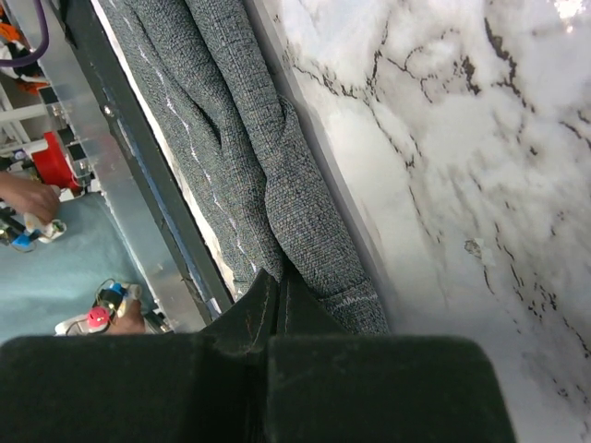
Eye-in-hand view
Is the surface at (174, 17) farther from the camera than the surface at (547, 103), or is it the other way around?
the surface at (174, 17)

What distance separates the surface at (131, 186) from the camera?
around 0.425 metres

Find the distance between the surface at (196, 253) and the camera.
around 0.316 metres

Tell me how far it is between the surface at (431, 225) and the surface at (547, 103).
around 0.037 metres

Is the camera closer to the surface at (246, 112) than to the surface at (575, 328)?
no

